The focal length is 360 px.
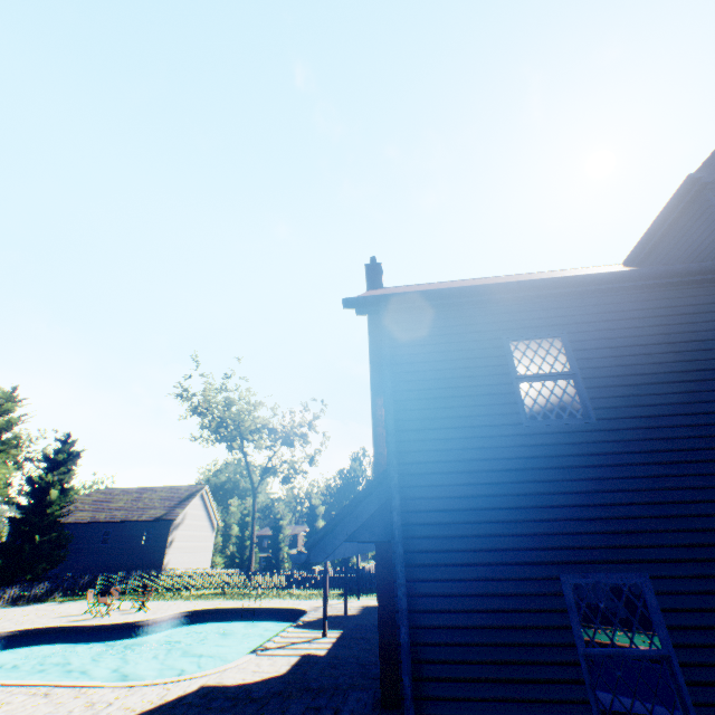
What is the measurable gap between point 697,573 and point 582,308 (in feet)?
12.9

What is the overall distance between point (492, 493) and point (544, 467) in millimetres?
848

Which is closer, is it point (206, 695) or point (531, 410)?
point (206, 695)

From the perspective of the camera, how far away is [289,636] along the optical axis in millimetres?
13227

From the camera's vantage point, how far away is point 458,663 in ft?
14.0

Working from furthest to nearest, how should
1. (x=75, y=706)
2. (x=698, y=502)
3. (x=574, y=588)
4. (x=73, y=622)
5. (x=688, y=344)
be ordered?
1. (x=73, y=622)
2. (x=574, y=588)
3. (x=75, y=706)
4. (x=688, y=344)
5. (x=698, y=502)

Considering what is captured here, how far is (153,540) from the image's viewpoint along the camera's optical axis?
39.1m

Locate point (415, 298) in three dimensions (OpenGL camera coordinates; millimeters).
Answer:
(1009, 1029, -6270)

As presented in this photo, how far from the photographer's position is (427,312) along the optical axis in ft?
21.5

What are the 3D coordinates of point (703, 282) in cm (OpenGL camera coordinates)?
(583, 127, -603)

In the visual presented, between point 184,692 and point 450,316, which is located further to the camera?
point 184,692

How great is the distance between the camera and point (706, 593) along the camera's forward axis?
4.24m

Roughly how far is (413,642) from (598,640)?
699 centimetres

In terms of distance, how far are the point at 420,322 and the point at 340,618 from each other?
16.0m

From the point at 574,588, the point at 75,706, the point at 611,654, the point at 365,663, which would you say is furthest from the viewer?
the point at 574,588

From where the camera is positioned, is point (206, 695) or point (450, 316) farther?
point (206, 695)

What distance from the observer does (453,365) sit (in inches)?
236

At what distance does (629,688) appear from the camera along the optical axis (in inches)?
311

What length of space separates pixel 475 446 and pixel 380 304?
2826 millimetres

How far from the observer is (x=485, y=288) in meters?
6.12

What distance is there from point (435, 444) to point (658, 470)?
3.00 m

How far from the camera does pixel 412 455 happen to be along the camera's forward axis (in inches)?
213

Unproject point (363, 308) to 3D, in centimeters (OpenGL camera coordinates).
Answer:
(11, 89, -658)
